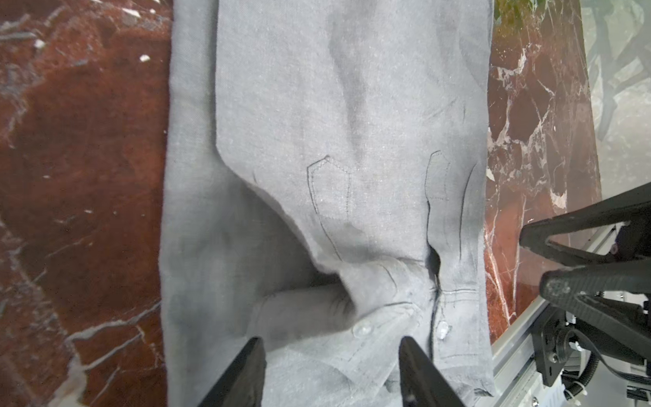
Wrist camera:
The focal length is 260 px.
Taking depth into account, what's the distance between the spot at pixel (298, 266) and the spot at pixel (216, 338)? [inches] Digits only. 1.9
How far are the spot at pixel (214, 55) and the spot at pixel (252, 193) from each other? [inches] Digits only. 2.4
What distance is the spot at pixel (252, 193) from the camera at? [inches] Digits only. 5.1
